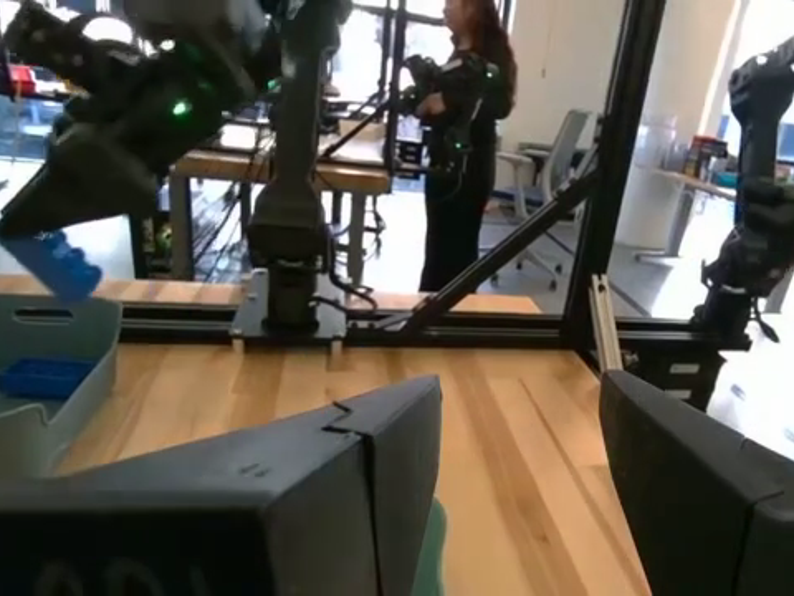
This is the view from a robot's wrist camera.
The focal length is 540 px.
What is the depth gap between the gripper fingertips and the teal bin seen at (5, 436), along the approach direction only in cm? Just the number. 18.9
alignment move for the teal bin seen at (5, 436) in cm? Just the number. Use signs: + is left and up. [30.6, -13.8]
